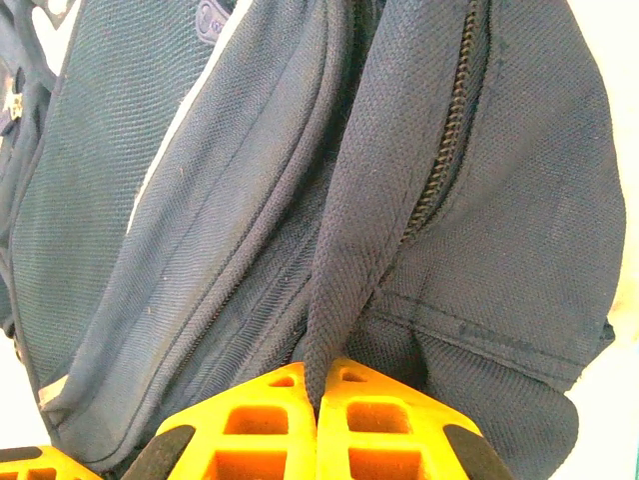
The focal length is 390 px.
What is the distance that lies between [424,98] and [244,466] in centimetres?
6.9

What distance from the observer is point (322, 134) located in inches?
3.62

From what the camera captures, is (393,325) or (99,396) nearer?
(393,325)

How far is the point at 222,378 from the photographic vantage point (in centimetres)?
12.2

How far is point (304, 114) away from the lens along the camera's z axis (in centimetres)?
9.0

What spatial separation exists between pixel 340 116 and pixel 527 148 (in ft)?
0.146

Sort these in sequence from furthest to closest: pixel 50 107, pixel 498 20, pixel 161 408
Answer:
pixel 50 107 → pixel 161 408 → pixel 498 20

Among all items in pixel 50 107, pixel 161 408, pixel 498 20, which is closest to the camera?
pixel 498 20

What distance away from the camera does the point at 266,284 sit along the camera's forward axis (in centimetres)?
10.7

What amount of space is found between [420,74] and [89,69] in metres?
0.159

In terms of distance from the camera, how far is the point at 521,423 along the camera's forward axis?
95 millimetres

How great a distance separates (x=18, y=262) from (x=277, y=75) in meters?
0.205

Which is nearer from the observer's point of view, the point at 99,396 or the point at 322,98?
the point at 322,98

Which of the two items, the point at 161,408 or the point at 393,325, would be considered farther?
the point at 161,408

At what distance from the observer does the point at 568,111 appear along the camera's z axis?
0.093m

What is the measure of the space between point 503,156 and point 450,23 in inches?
1.29

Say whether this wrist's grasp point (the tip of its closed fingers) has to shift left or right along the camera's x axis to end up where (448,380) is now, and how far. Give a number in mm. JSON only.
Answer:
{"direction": "right", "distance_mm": 31}

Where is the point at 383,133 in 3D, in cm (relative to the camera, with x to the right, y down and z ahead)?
(1.2, -1.9, 7.0)

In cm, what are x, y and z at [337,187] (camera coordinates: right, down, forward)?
(0.4, -0.9, 7.3)

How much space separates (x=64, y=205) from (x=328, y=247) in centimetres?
17.1

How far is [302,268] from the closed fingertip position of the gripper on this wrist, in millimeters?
27

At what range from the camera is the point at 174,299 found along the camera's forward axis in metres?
0.126

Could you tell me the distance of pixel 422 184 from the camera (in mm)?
79

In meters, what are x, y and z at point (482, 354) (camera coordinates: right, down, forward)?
(0.040, 0.028, 0.095)

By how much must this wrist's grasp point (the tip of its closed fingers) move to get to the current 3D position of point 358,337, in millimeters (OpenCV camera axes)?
(10, -9, 5)

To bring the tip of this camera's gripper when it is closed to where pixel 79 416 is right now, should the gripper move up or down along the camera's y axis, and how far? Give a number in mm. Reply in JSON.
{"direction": "down", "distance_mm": 50}

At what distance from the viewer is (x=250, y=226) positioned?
10.2cm
